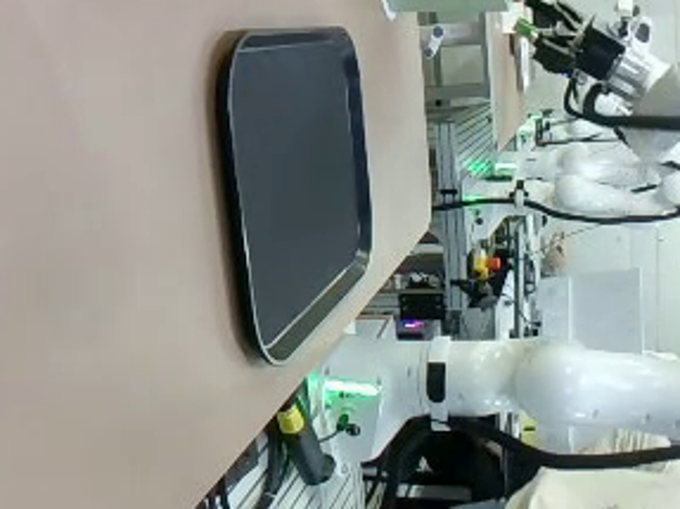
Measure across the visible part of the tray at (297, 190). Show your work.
Physical size ≈ 26.1 cm
Edges: (281, 30), (308, 334)
Apparent size = √((308 - 281)² + (334 - 30)²) = 305 px
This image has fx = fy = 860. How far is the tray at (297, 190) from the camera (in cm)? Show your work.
Depth = focal length × physical size / apparent size = 860 × 26.1 / 305 = 73.6 cm
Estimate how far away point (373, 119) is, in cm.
93.7
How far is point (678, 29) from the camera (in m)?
4.339
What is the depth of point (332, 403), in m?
1.214
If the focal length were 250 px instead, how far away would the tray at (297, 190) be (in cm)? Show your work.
Depth = focal length × physical size / apparent size = 250 × 26.1 / 305 = 21.4 cm
